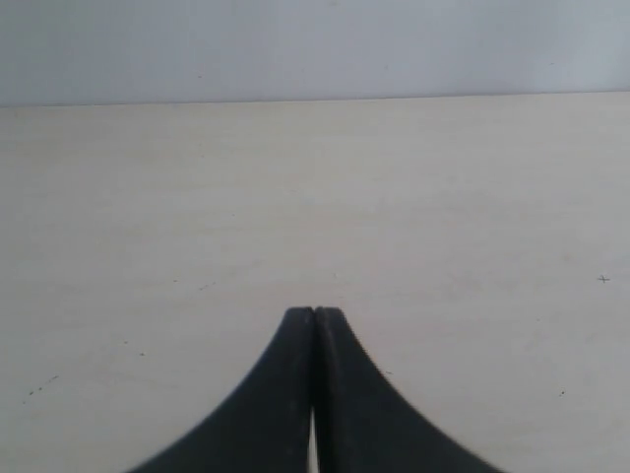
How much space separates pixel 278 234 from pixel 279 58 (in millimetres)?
301

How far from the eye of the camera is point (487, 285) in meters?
0.384

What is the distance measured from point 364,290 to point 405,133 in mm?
281

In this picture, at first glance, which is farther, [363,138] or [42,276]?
[363,138]

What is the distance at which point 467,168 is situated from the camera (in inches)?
20.94

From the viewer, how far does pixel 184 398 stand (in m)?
0.296

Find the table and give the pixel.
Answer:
(296, 197)

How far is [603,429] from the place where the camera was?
0.290 meters

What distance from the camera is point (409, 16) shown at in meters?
0.628

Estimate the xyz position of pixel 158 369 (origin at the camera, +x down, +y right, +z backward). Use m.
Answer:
(0.099, -0.098, -0.312)

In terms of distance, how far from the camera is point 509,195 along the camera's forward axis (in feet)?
1.607

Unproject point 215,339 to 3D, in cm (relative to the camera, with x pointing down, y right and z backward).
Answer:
(8.5, -6.7, -33.2)

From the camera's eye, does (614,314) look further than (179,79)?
No

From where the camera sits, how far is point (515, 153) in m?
0.563

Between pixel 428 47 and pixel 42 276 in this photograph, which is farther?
pixel 428 47

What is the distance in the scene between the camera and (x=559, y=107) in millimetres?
673

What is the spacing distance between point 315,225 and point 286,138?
17.2 cm

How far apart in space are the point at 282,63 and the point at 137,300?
39.1cm
